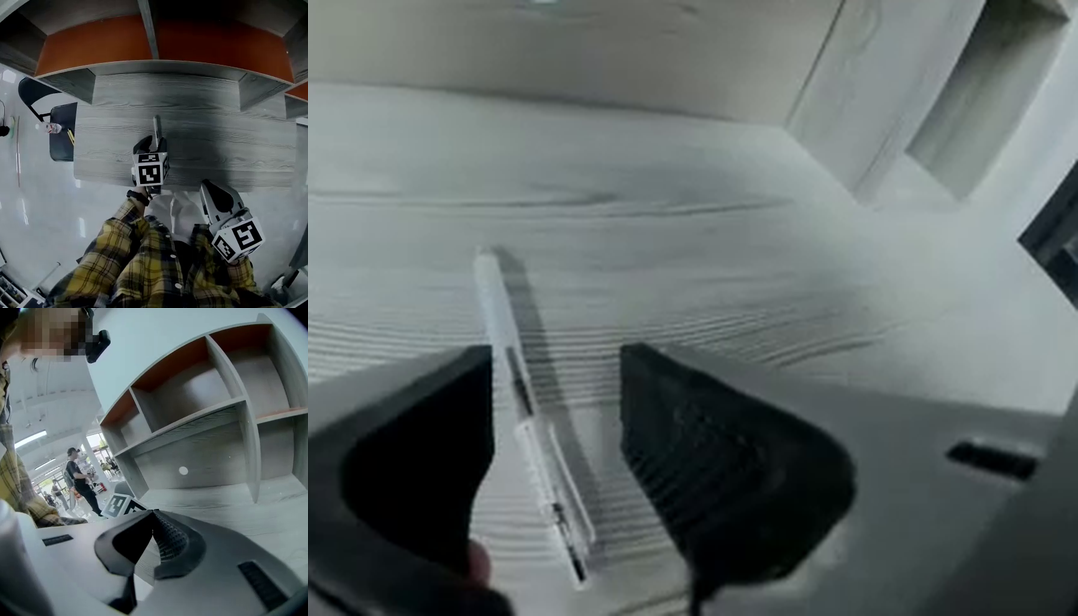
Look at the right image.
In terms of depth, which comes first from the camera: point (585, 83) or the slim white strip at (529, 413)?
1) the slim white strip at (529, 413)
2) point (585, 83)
1) the slim white strip at (529, 413)
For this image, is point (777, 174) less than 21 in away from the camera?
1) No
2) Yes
2) Yes
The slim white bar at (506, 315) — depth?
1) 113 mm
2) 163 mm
2) 163 mm
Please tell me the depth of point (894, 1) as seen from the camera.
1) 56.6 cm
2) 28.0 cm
2) 28.0 cm
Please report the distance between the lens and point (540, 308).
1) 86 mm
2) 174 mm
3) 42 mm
2) 174 mm
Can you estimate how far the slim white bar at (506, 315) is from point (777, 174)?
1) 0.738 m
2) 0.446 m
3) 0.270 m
3) 0.270 m
